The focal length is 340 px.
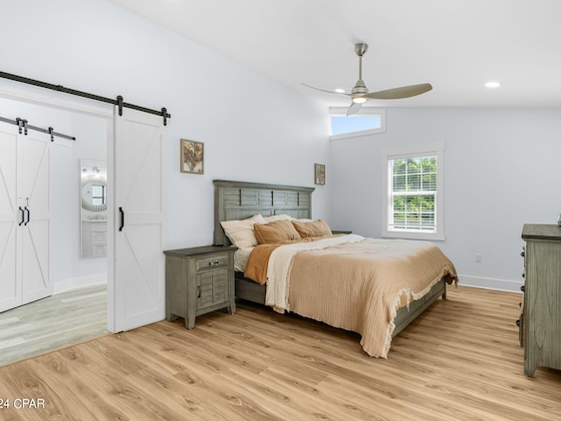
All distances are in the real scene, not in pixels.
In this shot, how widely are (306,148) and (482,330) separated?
3.81 meters

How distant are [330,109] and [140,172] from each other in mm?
4129

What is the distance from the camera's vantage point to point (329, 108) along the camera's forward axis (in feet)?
21.4

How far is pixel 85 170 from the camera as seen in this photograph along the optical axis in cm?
517

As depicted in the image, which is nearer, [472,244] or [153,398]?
[153,398]

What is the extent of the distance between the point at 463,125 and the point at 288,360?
433 cm

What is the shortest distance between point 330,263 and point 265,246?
91cm

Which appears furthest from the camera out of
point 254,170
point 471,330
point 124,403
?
point 254,170

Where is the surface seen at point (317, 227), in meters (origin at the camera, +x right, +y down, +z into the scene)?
(0.54, 0.25, 4.98)

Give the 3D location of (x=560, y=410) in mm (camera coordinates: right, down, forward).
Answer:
(1631, 1163, 1954)

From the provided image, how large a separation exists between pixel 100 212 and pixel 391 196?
4.66 metres

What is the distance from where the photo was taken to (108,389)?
228 cm

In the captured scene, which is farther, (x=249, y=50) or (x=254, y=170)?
(x=254, y=170)

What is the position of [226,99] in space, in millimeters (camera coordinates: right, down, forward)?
(-686, -1423, 4434)

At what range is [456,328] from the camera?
130 inches

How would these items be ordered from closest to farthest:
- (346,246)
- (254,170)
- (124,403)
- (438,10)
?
(124,403)
(438,10)
(346,246)
(254,170)

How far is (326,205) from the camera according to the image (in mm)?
6443

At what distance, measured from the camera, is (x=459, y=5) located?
7.83ft

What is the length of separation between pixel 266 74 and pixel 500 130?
3416mm

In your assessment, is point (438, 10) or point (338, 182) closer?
point (438, 10)

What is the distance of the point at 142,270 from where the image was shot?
3501 millimetres

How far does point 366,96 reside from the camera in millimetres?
3370

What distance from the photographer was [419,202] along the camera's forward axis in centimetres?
552
